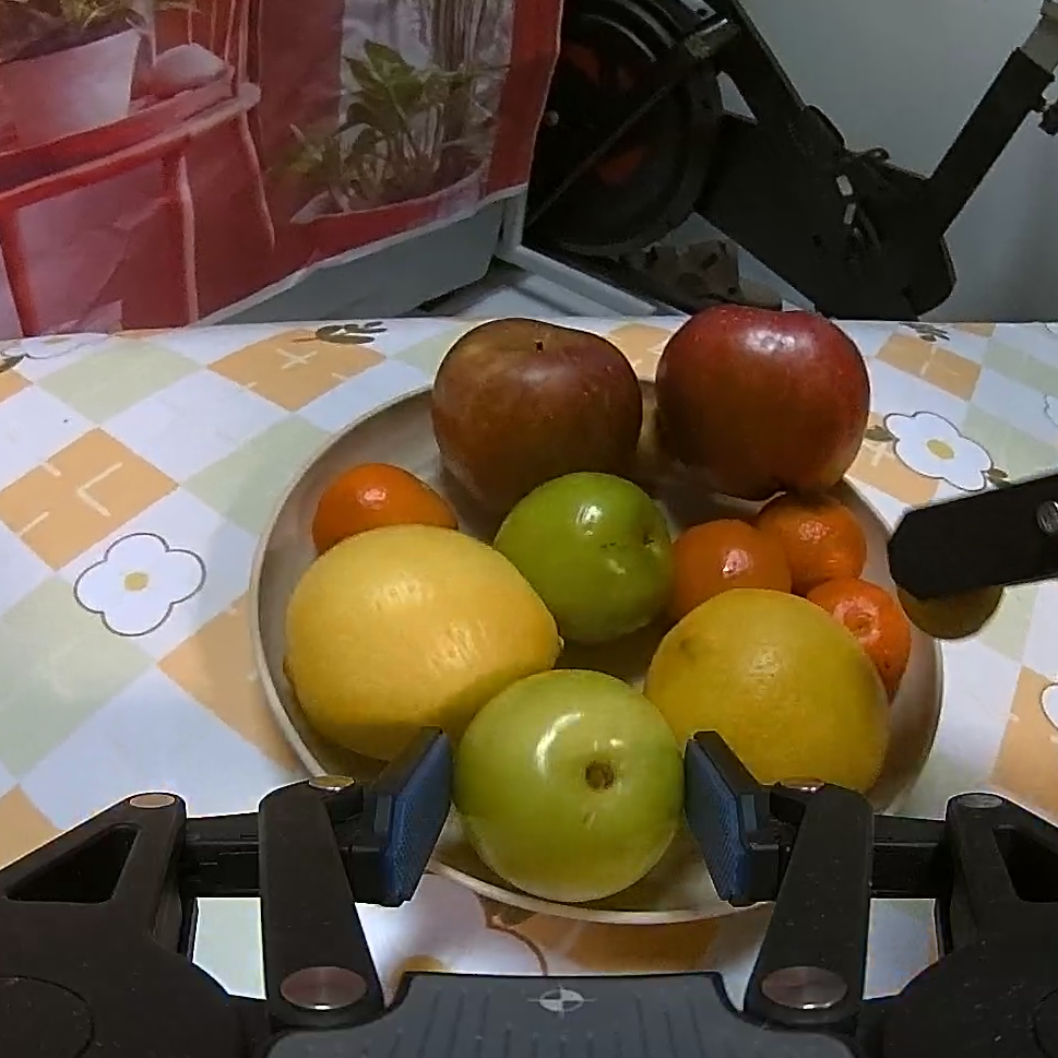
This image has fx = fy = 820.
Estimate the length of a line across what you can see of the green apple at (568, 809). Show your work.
Real size: about 4.5 cm
Endpoints: (568, 669), (568, 902)
Apparent size = 902 - 669 = 233 px
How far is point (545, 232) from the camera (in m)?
1.305
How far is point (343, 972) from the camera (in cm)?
6.4
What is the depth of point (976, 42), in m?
0.964
